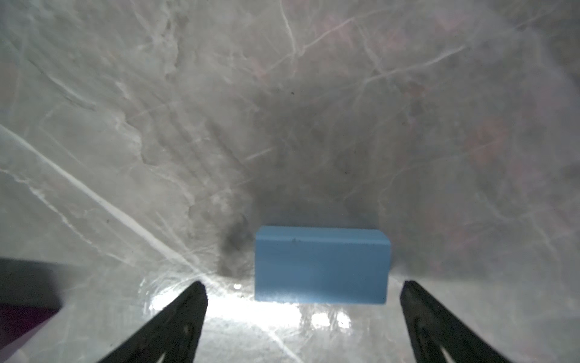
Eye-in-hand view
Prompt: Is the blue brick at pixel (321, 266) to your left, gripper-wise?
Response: no

